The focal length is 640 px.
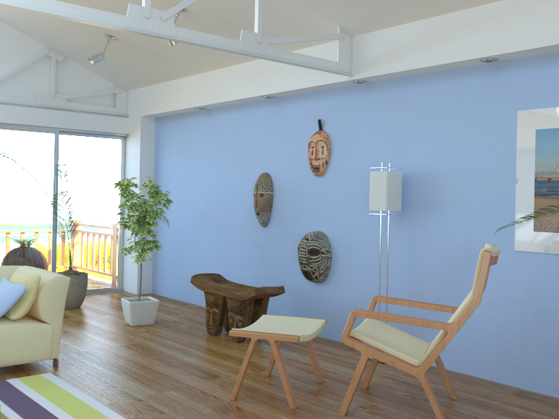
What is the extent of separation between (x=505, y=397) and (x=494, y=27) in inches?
94.0

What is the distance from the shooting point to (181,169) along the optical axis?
758 cm

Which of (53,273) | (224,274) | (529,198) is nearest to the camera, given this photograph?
(529,198)

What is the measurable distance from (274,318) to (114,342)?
1724 mm

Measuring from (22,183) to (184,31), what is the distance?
4.10m

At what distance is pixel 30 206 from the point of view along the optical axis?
7.50 metres

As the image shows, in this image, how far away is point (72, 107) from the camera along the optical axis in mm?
7754

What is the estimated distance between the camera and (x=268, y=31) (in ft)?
18.1

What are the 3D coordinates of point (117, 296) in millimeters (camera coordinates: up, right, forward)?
(-1048, -1951, 7834)

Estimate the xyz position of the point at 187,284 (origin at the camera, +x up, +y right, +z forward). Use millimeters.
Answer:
(-869, -1065, 7469)

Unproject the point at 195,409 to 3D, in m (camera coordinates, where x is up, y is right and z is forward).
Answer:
(-1.15, -0.48, 3.75)

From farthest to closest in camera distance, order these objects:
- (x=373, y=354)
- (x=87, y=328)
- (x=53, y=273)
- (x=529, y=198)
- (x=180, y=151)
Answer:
1. (x=180, y=151)
2. (x=87, y=328)
3. (x=53, y=273)
4. (x=529, y=198)
5. (x=373, y=354)

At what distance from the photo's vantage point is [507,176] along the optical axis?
14.1 ft

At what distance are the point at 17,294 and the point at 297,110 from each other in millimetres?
2912

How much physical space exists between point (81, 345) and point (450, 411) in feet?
9.88

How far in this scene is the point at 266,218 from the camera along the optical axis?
628 cm

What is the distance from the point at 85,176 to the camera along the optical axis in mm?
7962

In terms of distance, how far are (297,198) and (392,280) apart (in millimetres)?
1327

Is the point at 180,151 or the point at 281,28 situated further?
the point at 180,151

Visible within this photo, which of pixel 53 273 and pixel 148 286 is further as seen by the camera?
pixel 148 286

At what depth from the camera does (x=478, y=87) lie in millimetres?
4483

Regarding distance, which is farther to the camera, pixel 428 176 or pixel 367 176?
pixel 367 176

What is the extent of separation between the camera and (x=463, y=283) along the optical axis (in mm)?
4581
